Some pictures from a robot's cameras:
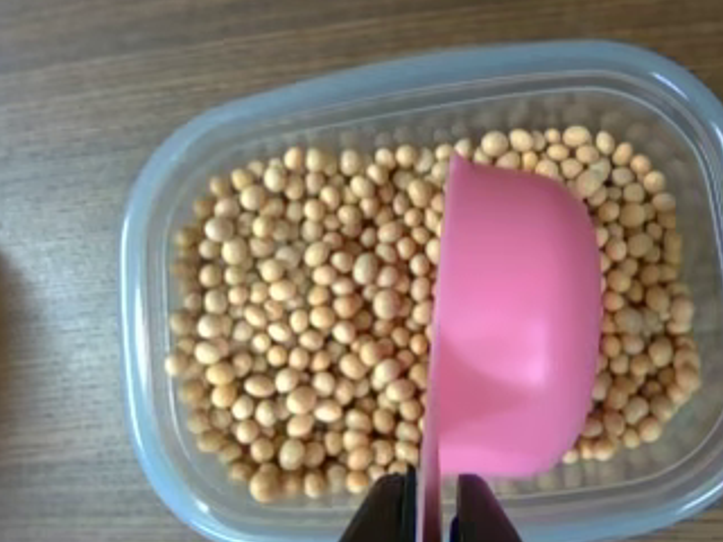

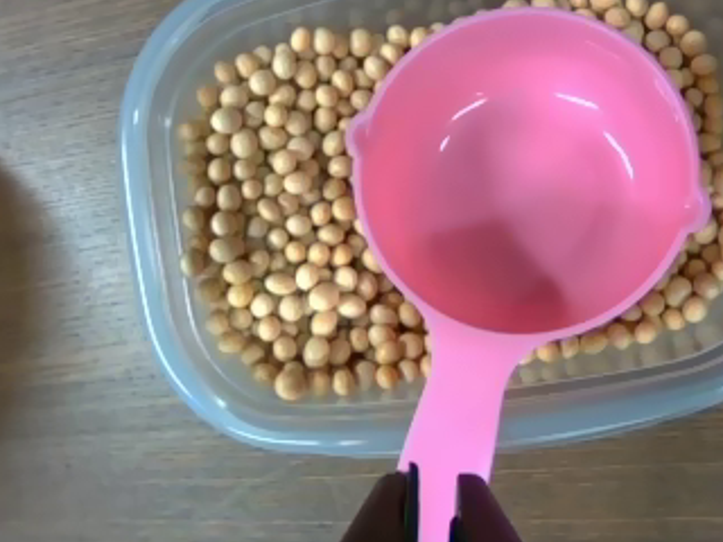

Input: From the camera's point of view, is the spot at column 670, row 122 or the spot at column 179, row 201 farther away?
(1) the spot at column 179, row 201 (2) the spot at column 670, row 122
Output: (1) the spot at column 179, row 201
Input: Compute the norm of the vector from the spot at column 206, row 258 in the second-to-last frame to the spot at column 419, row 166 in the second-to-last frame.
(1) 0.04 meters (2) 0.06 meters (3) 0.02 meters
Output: (2) 0.06 meters
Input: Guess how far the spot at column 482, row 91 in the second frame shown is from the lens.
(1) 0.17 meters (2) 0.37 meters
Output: (1) 0.17 meters
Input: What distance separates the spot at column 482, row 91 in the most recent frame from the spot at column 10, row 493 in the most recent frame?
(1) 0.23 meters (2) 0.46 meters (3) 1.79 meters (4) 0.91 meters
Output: (1) 0.23 meters
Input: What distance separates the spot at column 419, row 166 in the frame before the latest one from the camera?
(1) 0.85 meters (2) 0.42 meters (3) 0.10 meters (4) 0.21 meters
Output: (4) 0.21 meters
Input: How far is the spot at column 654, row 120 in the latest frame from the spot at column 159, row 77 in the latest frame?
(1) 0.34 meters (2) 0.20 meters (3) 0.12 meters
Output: (3) 0.12 meters
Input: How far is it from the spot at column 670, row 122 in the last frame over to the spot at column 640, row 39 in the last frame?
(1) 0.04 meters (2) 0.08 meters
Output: (1) 0.04 meters
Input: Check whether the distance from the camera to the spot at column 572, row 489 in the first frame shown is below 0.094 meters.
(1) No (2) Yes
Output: (1) No
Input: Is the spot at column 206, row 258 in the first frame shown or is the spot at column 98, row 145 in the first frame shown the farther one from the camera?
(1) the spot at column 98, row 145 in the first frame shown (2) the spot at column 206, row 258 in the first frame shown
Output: (1) the spot at column 98, row 145 in the first frame shown
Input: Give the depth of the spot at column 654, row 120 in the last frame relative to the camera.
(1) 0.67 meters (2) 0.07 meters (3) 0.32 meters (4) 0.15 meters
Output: (4) 0.15 meters
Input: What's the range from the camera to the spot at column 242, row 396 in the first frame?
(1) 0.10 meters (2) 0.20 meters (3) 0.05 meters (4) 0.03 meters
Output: (2) 0.20 meters
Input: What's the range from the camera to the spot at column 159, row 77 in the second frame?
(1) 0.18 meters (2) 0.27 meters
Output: (1) 0.18 meters
